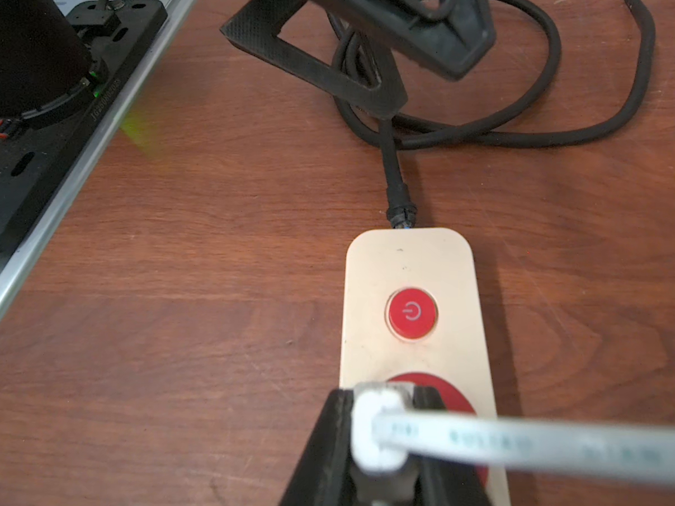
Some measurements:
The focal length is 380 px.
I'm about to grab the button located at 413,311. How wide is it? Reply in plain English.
About 0.6 inches across.
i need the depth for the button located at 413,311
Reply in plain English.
Depth: 4.9 inches.
